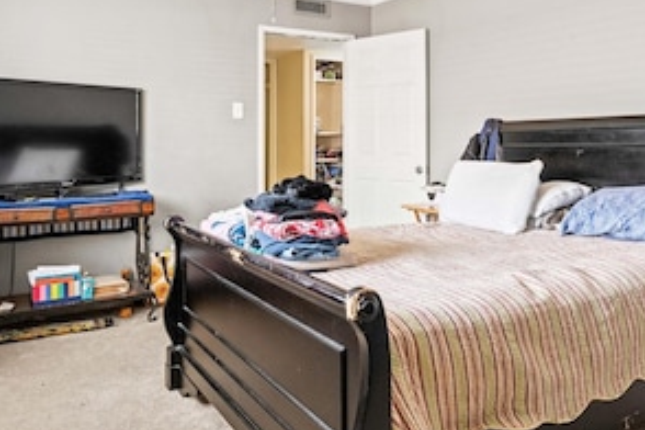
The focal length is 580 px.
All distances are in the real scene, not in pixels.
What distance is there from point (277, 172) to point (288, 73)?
4.01 ft

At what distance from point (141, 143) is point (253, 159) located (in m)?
0.91

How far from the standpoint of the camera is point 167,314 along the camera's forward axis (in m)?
2.88

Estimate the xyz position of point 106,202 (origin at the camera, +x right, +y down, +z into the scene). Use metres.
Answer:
(-1.41, -0.11, 3.94)

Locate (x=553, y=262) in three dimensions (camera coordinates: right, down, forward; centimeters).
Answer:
(91, 17, 228)

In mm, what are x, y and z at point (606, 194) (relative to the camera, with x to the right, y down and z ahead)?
(1459, -119, 2933)

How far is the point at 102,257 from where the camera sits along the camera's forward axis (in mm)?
4365

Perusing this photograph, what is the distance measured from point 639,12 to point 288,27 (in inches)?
109

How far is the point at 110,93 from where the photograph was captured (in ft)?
13.7

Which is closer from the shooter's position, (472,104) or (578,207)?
(578,207)

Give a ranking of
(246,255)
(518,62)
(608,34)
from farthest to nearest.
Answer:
(518,62) > (608,34) > (246,255)

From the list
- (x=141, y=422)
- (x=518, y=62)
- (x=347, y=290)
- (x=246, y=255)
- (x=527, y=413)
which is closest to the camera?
(x=347, y=290)

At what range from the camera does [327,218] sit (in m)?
2.17

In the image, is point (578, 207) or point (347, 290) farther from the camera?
point (578, 207)

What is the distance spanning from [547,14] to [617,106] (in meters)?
0.81

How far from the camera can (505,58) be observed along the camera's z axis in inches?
155

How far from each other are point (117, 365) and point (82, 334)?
0.67 metres

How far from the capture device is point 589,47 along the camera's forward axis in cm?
337

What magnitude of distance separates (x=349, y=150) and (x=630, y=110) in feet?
8.60

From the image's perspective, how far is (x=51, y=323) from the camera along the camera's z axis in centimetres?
393

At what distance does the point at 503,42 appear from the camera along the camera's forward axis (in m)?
3.95

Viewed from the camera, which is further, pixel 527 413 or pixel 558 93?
pixel 558 93

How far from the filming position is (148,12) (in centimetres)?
426
